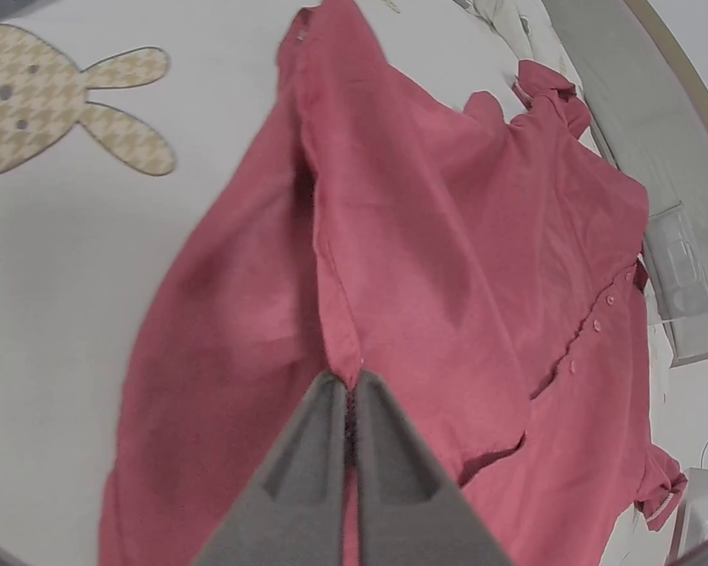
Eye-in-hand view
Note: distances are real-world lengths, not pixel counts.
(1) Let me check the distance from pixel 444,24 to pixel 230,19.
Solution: The distance is about 0.285 m.
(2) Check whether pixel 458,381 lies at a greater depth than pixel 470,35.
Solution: Nope.
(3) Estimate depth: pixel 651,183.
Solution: I'd estimate 0.782 m.
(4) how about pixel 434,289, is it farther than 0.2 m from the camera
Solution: Nope.
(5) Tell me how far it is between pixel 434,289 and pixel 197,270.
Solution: 0.073 m or so.
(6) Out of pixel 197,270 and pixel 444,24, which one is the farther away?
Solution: Pixel 444,24 is further away.
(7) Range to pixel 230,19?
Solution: 0.117 m.
